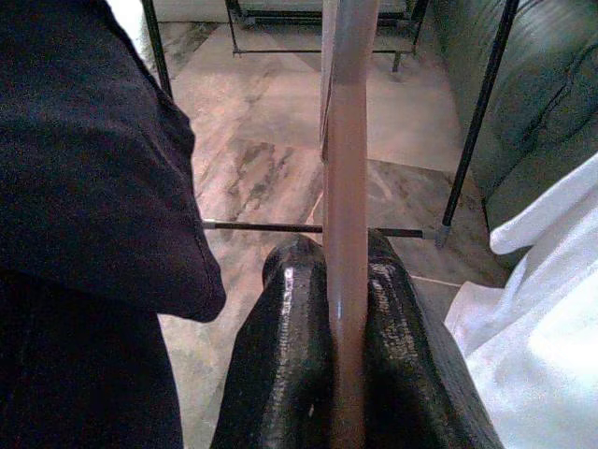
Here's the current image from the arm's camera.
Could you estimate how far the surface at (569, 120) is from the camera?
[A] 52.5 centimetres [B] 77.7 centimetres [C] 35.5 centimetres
A
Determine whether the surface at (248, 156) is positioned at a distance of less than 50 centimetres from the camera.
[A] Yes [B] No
B
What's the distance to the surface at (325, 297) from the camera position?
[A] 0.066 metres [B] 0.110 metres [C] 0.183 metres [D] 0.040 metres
A
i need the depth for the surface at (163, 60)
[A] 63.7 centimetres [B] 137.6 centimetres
A
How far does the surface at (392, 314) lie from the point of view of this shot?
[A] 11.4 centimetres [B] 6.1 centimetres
B
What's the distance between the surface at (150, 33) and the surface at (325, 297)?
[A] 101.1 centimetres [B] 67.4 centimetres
B
